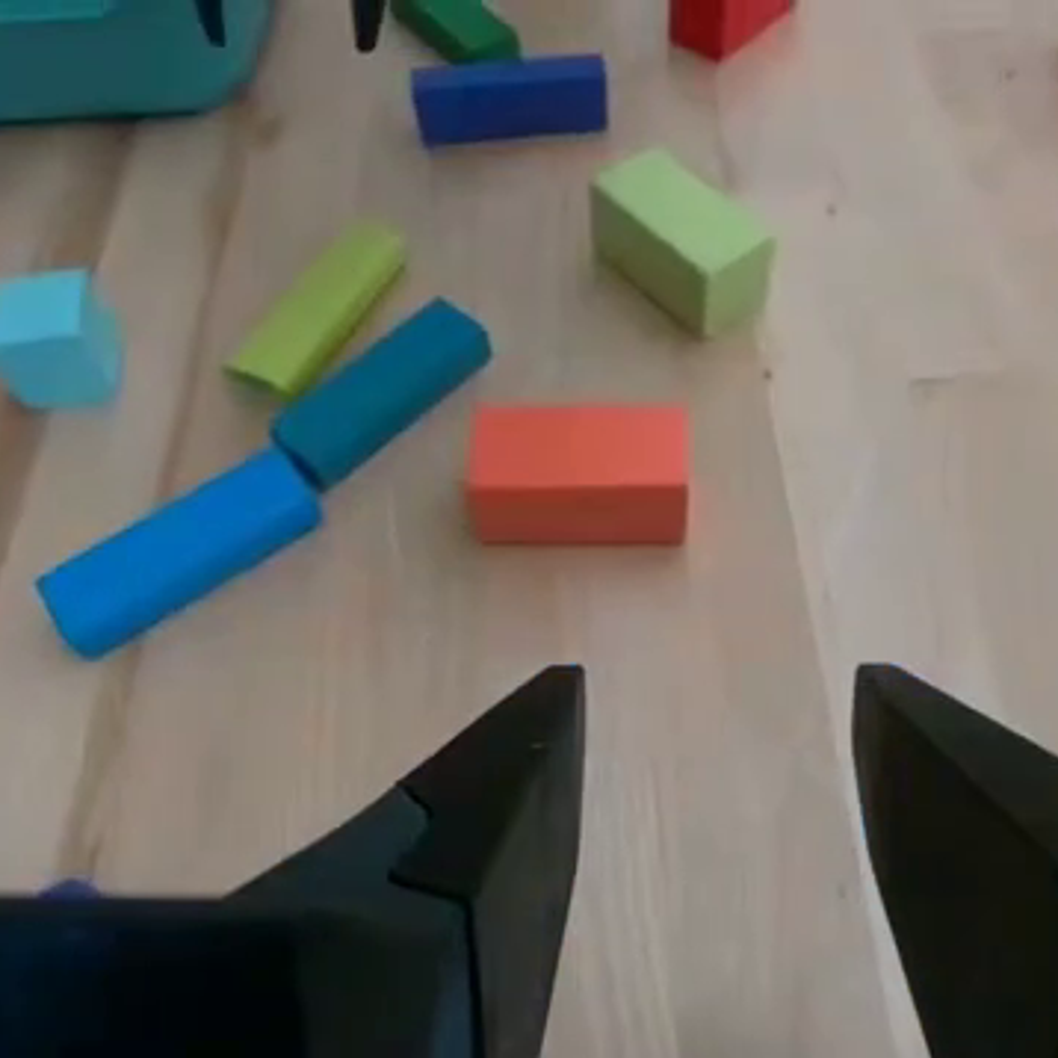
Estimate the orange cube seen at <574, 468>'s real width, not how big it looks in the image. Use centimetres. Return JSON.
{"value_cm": 3.8}
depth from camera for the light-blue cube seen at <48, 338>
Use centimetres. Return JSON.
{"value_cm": 29.1}
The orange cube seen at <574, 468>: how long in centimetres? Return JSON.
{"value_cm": 5.9}
